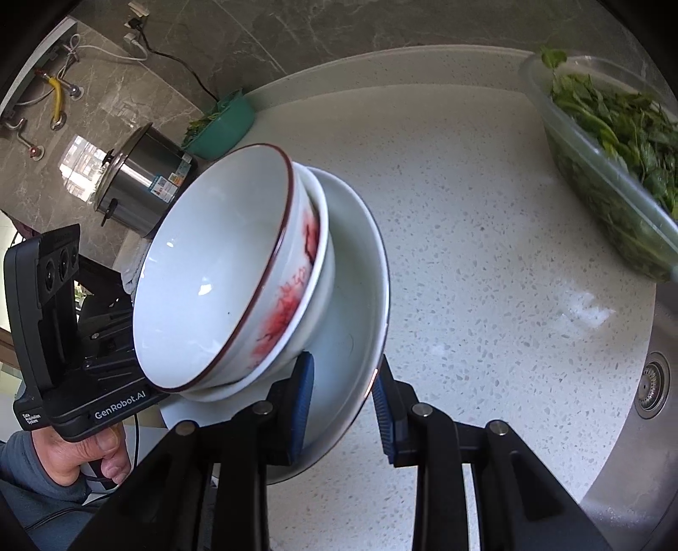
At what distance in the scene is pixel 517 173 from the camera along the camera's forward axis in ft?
0.587

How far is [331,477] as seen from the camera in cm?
16.7

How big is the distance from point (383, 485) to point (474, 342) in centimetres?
12.4

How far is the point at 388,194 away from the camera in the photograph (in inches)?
9.42

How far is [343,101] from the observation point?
342mm

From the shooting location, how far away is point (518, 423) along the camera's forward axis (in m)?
0.122

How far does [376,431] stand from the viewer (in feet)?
0.551

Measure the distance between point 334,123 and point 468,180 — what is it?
23.2 cm

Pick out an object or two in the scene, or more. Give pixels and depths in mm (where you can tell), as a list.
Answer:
- drain [651,388]
- pale speckled stone desk [487,221]: 182 mm
- steel cooking pot [144,187]: 387 mm

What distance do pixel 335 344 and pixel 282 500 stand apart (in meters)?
0.181

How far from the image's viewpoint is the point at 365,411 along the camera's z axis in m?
0.179

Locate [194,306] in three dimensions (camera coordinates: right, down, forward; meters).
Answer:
(-0.093, 0.011, 0.152)

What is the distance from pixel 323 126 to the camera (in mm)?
337

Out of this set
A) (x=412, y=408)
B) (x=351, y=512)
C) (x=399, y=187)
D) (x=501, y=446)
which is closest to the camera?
(x=501, y=446)

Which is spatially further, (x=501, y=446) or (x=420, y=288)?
(x=420, y=288)

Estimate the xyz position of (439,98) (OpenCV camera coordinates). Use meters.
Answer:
(0.137, -0.253, 0.254)

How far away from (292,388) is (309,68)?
508mm
